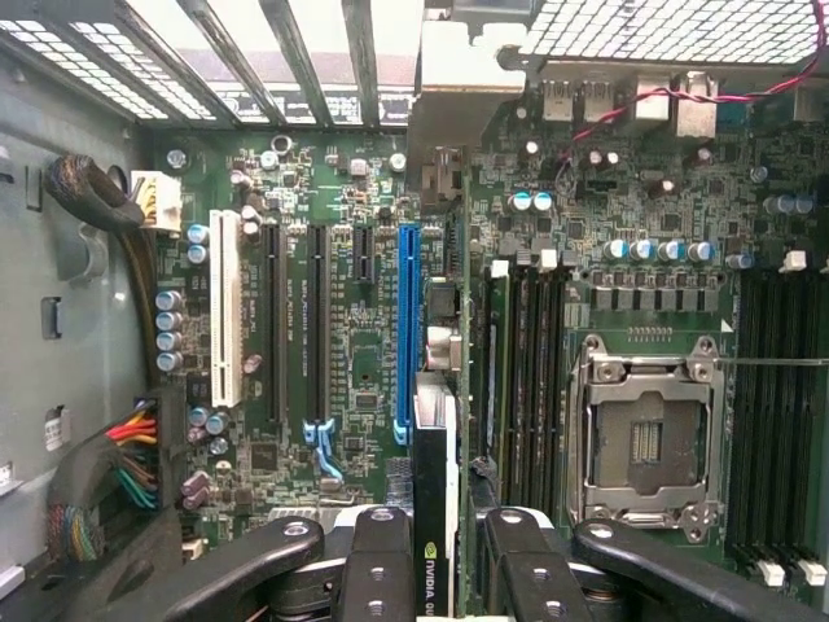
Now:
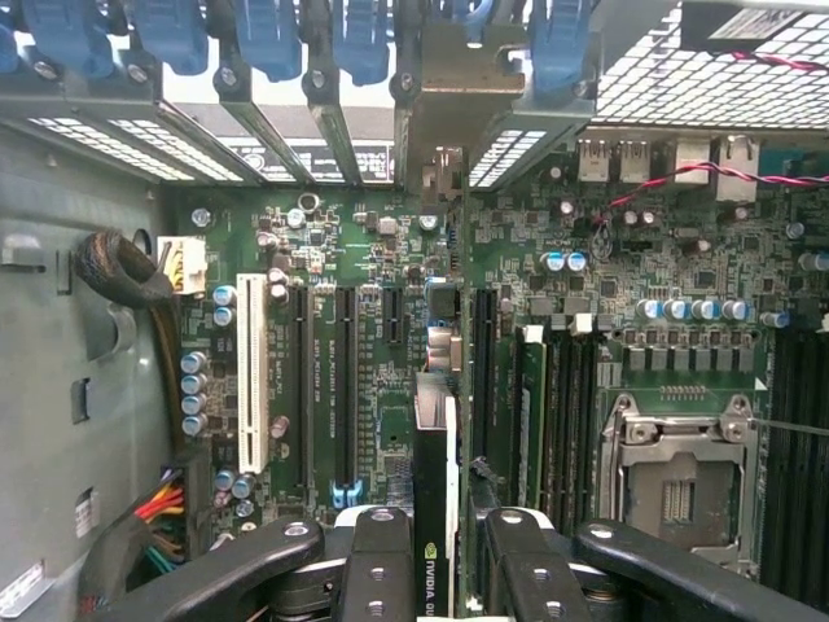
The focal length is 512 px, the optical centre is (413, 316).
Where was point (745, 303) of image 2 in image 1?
[710, 245]
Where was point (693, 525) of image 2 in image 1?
[661, 465]
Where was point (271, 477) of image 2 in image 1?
[245, 416]
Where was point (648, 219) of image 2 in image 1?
[612, 159]
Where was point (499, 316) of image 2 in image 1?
[468, 257]
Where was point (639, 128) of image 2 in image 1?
[599, 63]
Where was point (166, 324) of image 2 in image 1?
[140, 258]
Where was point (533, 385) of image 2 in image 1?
[498, 319]
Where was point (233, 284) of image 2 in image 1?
[207, 223]
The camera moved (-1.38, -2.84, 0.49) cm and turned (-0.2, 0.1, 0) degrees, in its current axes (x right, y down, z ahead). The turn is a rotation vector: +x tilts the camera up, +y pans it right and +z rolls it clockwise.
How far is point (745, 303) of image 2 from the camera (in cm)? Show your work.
In image 1: (710, 245)
Lens distortion: small
Corrected for the turn = (710, 245) rotated by (0.2, -0.1, 0) degrees = (709, 243)
Parallax in y = 243 - 303 = -60 px
Pixels from centre = 243 - 316 = -73 px
Depth = (focal length * move down - pixels from centre * move ahead) / parallax = (512 * (-2.84) - (-73) * 0.49) / (-60) = (-1454.08 - (-35.77)) / (-60) = -1418.31 / (-60) = 23.6 cm
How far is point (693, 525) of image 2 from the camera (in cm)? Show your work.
In image 1: (661, 465)
Lens distortion: small
Corrected for the turn = (661, 465) rotated by (0.2, -0.1, 0) degrees = (660, 463)
Parallax in y = 463 - 525 = -62 px
Pixels from centre = 463 - 316 = 147 px
Depth = (focal length * move down - pixels from centre * move ahead) / parallax = (512 * (-2.84) - 147 * 0.49) / (-62) = (-1454.08 - 72.03) / (-62) = -1526.11 / (-62) = 24.6 cm
